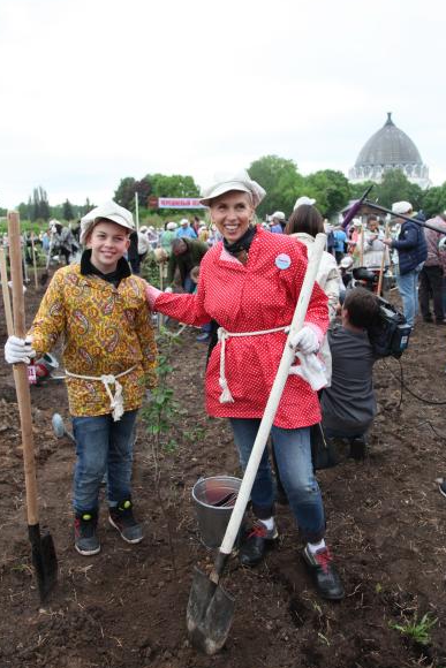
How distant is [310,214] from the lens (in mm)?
3589

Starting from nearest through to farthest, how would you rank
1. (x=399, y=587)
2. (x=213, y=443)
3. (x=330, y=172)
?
1. (x=399, y=587)
2. (x=213, y=443)
3. (x=330, y=172)

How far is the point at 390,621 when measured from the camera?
101 inches

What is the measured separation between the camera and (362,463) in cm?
412

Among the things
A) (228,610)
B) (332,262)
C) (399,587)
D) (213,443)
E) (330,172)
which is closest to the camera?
(228,610)

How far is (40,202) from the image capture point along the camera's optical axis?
79560mm

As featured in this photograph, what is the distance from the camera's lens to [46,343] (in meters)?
2.53

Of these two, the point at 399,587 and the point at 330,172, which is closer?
the point at 399,587

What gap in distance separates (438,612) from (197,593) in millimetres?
1286

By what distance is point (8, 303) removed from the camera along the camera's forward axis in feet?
8.11

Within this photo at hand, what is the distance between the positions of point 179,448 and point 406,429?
2.15m

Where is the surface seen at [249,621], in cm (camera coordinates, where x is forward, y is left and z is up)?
(253, -13, -143)

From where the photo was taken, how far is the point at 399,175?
77.0 meters

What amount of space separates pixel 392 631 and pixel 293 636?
1.62ft

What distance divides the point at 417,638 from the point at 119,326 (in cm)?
213

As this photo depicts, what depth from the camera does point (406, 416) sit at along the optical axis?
5105 mm

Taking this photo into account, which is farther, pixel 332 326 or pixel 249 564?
pixel 332 326

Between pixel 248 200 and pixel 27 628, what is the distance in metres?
2.39

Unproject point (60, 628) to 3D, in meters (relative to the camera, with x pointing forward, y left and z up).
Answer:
(2.50, 0.80, -1.45)

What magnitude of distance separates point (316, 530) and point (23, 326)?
1.79 m

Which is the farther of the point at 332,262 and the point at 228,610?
the point at 332,262

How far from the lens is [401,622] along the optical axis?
2.56 meters

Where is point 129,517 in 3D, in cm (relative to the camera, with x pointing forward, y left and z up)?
(319, 59, -116)
